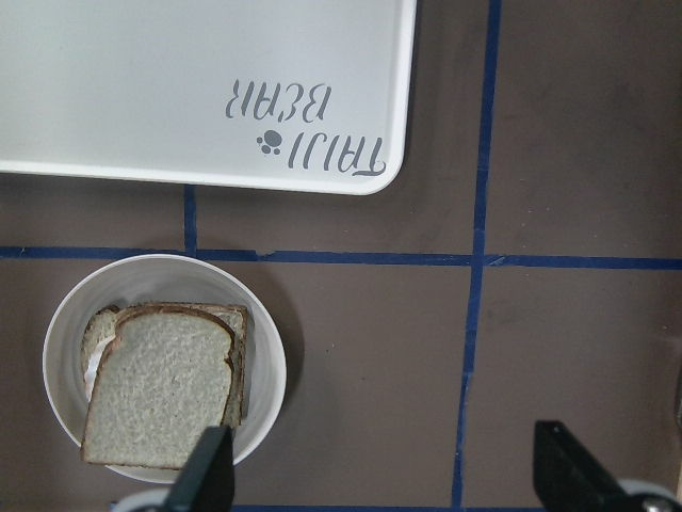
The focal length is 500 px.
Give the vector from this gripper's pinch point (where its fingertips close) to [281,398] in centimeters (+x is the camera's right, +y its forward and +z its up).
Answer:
(-6.3, 25.4, -6.1)

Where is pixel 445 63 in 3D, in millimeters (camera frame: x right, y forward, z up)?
(84, 405, 157)

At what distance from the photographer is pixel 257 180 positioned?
0.411 m

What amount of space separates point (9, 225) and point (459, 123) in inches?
15.28

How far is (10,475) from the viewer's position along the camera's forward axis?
45.1cm

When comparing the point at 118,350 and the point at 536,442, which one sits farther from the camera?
the point at 118,350

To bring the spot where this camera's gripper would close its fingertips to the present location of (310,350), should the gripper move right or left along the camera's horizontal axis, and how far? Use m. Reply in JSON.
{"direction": "left", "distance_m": 0.041}

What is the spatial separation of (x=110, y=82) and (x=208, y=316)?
20.4 cm

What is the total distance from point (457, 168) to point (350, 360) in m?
0.191

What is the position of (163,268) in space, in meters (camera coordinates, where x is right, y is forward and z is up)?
(-0.148, 0.408, -0.010)

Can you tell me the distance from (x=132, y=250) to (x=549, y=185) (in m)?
0.359

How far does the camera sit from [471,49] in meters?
0.404

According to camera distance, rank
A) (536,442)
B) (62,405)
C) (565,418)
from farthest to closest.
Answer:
(565,418) > (62,405) > (536,442)

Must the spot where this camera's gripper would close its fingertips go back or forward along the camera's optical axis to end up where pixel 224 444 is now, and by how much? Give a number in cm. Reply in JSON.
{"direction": "back", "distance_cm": 2.3}

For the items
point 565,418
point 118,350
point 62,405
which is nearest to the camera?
point 118,350

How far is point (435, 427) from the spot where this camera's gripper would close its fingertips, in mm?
315

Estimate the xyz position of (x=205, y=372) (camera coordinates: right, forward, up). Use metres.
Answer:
(-0.112, 0.404, -0.095)

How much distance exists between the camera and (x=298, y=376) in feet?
1.450

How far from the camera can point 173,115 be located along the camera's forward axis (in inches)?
15.90

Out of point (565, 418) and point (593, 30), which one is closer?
point (593, 30)

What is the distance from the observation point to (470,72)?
40.7cm

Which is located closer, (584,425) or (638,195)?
(638,195)

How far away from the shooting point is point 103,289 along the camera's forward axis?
412 millimetres

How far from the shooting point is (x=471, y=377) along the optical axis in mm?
445

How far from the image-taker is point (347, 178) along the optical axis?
0.416 meters

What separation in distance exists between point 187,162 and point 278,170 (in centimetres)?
7.6

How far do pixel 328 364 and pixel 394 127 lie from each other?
21.2 cm
